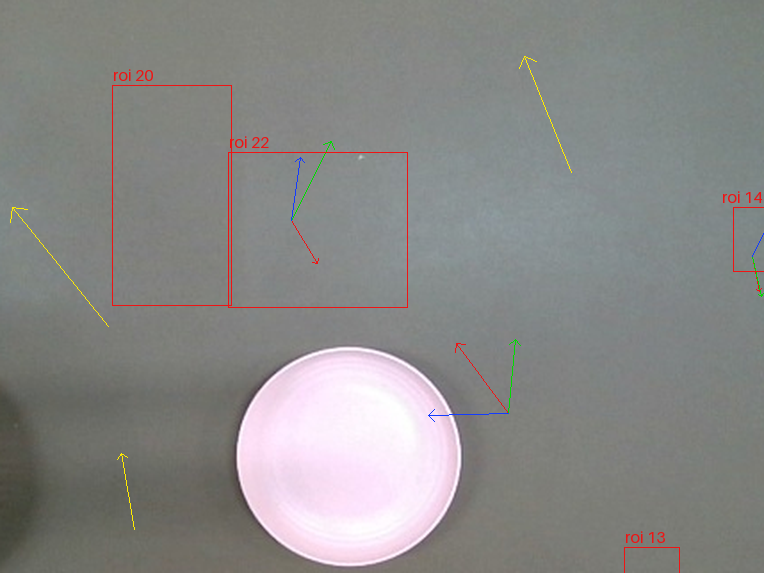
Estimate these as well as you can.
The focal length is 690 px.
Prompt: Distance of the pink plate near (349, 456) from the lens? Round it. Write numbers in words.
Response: Sixty-two centimetres

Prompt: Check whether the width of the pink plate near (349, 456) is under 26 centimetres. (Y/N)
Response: Y

